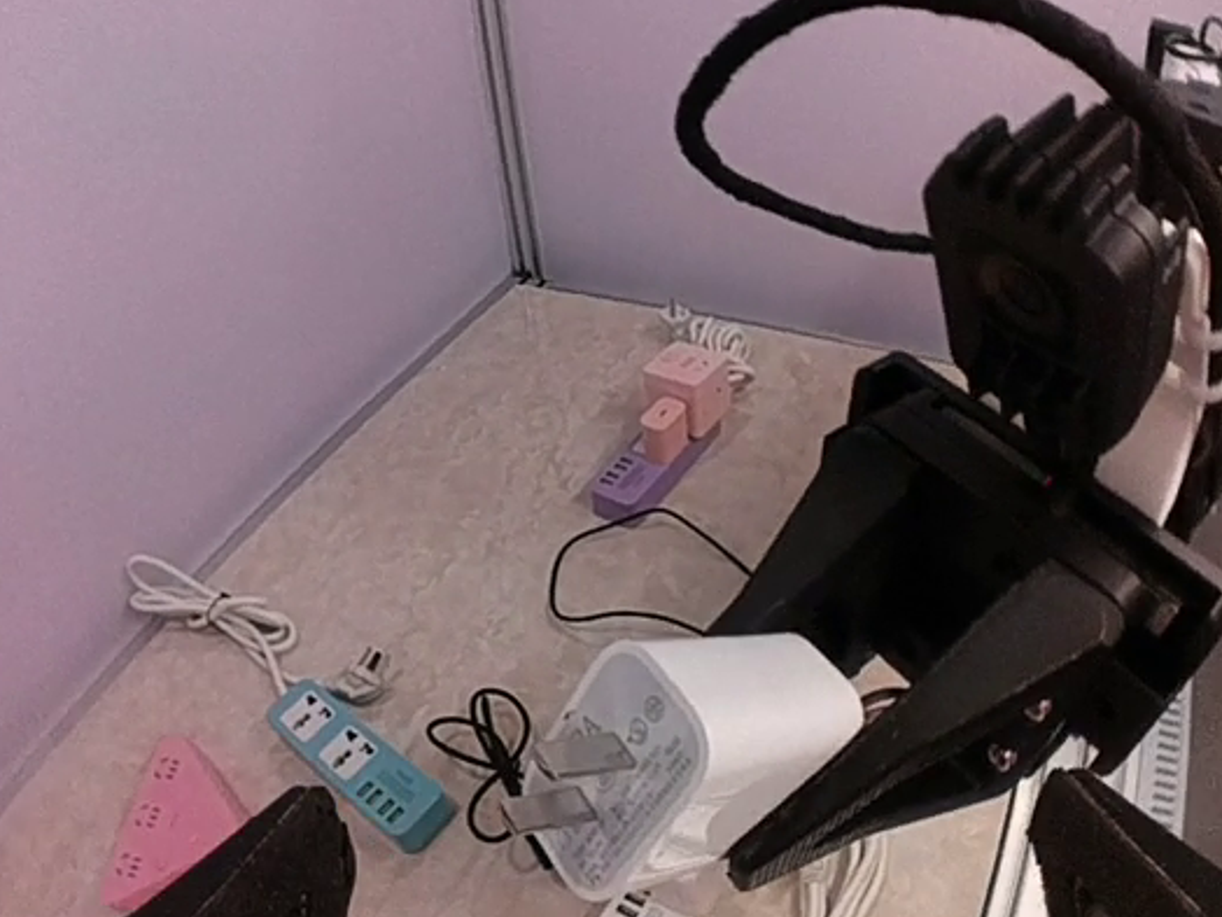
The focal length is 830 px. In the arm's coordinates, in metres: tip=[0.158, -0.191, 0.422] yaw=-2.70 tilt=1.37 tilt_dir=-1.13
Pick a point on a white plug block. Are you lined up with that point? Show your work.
White plug block: pixel (728, 722)
Where the gripper would land if lowered vertically: below the image
Gap right in the image ≈ 0.006 m
Gap up in the image ≈ 0.019 m
Image right, in the arm's axes = (cos(yaw), sin(yaw)) = (cos(-2.70), sin(-2.70)) = (-0.904, -0.427)
Image up, in the arm's axes = (-sin(yaw), cos(yaw)) = (0.427, -0.904)
Move = gap right × image right + gap up × image up = 0.006 × (-0.904, -0.427) + 0.019 × (0.427, -0.904) = (0.003, -0.020) m
Target = tip + move = (0.158, -0.191) + (0.003, -0.020) = (0.161, -0.211) m
Distance to move = √(0.003² + (-0.020)²) = 0.02022 m
Lined up (within 0.02 m)? 0.02022 ≥ 0.02, so no
